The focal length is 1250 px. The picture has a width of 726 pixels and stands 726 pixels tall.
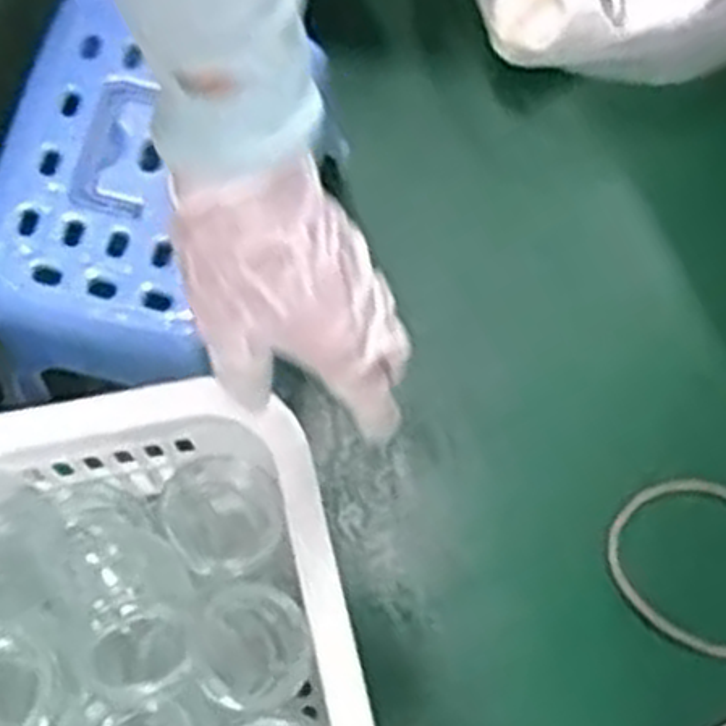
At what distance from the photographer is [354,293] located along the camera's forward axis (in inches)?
18.32

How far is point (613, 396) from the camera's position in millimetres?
945

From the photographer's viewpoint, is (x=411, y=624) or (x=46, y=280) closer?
(x=46, y=280)

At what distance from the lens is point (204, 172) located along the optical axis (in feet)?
1.343

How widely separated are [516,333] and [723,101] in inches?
9.53

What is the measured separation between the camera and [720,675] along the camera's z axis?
0.867 meters

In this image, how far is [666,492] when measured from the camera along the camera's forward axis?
91.3 centimetres

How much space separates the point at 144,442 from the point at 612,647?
1.363ft

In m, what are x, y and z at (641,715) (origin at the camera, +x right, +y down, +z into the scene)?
(0.195, 0.247, 0.863)

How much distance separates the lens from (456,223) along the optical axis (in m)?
0.985

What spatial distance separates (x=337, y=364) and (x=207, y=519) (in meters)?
0.263

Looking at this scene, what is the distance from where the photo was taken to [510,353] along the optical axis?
95.6 centimetres

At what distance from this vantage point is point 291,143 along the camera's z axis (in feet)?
1.352

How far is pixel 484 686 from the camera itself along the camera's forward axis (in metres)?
0.864

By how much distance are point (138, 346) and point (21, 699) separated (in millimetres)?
239

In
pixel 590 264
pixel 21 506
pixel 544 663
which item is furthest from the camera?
pixel 590 264

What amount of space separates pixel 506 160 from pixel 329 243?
1.935ft

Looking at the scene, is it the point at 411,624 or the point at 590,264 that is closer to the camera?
the point at 411,624

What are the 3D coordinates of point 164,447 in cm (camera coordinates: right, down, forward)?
(-10.2, 4.3, 63.8)

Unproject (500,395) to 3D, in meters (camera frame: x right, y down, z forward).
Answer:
(0.104, 0.025, 0.948)

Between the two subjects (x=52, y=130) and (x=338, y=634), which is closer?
(x=338, y=634)

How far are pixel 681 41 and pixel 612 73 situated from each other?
59 mm

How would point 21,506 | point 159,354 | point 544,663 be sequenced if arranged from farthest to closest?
point 544,663 → point 159,354 → point 21,506
